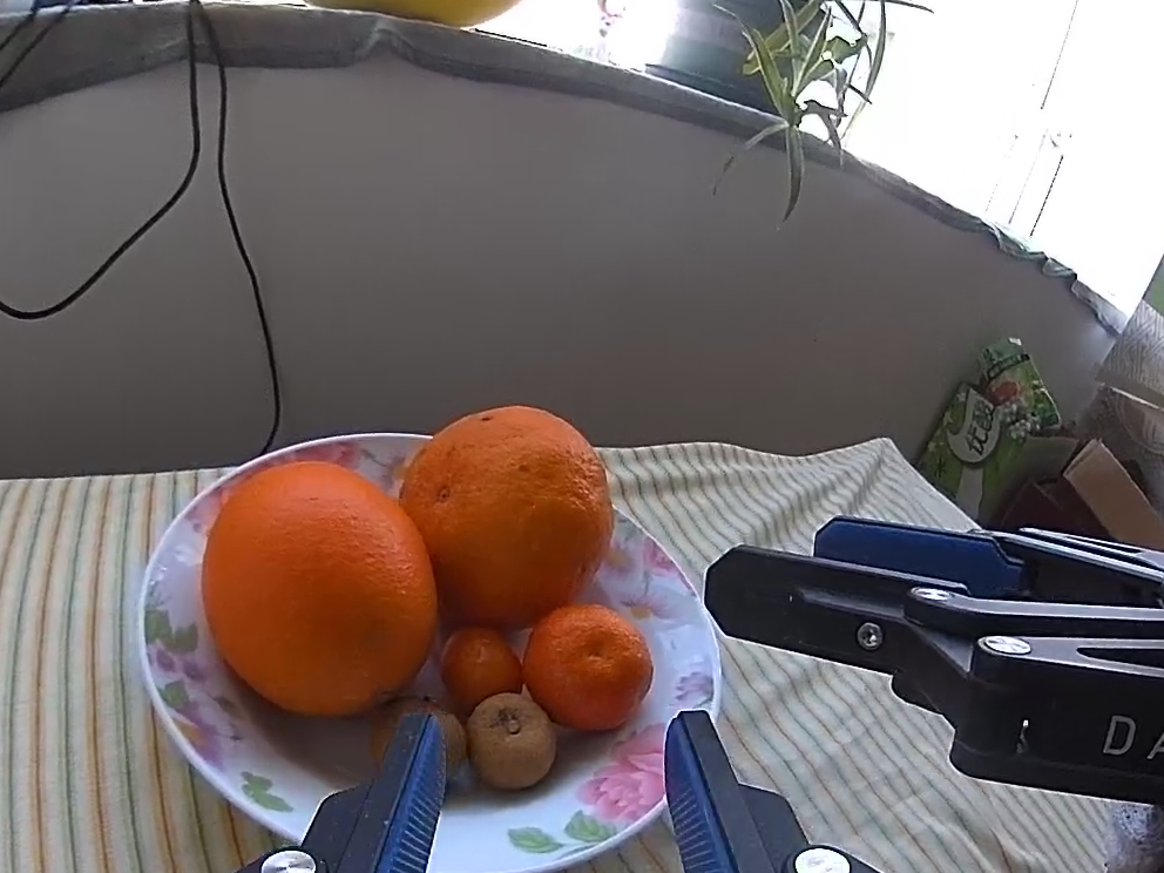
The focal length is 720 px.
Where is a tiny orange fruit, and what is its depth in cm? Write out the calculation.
Location: (482, 670)
Endpoints: (444, 681), (514, 648)
Apparent span = √((514 - 444)² + (681 - 648)²) = 77 px
True span ≈ 2.3 cm
Depth = focal length · true span / apparent span = 720 · 2.3 / 77 = 21.5 cm
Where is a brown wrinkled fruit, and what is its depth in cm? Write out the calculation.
Location: (512, 740)
Endpoints: (508, 693), (515, 791)
Apparent span = √((515 - 508)² + (791 - 693)²) = 98 px
True span ≈ 2.7 cm
Depth = focal length · true span / apparent span = 720 · 2.7 / 98 = 19.8 cm
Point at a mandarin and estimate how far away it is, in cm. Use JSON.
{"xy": [588, 667], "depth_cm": 19.7}
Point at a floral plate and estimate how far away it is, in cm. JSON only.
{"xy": [570, 852], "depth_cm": 16.0}
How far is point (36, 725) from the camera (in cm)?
16.9
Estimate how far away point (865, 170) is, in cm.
52.9
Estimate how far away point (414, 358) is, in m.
0.51
